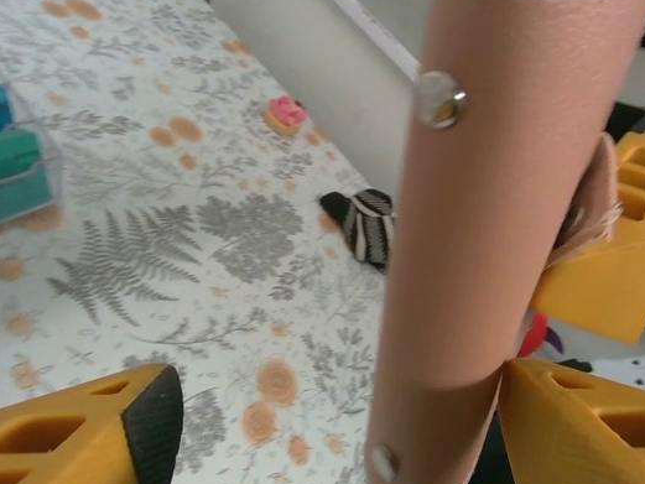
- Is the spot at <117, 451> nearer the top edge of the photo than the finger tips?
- No
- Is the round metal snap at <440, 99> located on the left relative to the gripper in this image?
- No
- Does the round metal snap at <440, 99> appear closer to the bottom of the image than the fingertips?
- No
